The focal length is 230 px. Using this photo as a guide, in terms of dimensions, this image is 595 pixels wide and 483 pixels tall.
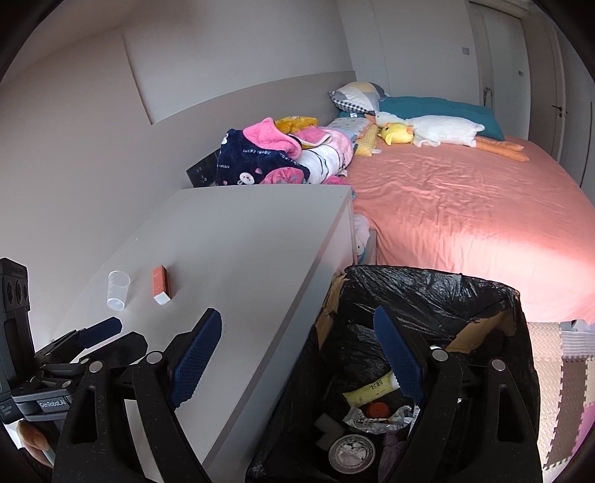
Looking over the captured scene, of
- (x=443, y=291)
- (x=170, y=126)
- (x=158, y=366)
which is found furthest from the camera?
(x=170, y=126)

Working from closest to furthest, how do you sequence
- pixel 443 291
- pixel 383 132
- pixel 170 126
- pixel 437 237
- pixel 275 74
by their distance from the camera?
pixel 443 291 → pixel 170 126 → pixel 437 237 → pixel 275 74 → pixel 383 132

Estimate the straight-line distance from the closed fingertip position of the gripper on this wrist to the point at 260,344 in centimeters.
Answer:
10.1

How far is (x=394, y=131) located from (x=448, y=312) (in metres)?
1.21

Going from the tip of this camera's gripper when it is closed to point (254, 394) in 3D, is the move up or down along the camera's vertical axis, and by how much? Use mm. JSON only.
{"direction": "down", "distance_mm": 102}

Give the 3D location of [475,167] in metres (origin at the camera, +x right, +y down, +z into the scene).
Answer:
(0.920, -0.430, 0.851)

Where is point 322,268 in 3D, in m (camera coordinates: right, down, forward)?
(0.033, 0.024, 0.299)

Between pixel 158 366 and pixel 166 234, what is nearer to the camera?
pixel 158 366

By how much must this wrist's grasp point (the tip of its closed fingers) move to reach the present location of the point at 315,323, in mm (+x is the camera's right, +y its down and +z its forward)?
(25, 66, 180)

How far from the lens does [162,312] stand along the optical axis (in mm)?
260

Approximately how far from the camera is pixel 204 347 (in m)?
0.09

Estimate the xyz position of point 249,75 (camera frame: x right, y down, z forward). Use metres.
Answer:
(-0.196, -0.722, 0.725)

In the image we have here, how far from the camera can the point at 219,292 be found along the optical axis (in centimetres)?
26.7

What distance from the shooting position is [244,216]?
381 millimetres

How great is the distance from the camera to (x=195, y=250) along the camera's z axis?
345 millimetres

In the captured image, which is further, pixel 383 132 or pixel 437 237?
pixel 383 132

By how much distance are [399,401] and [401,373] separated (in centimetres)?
38.5

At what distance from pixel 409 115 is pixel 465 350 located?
152.9 cm

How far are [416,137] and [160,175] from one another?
1.36 meters

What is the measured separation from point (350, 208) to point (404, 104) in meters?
1.55

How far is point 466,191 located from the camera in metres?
0.74

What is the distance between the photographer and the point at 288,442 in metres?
0.22

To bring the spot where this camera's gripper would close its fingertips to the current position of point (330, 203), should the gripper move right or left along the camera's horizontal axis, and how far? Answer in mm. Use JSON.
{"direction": "right", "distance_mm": 51}

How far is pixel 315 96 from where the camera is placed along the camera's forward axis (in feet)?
4.09

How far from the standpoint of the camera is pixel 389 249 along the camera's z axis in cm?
75.7

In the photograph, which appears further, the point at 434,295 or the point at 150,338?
the point at 434,295

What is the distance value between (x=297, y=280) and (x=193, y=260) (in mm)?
175
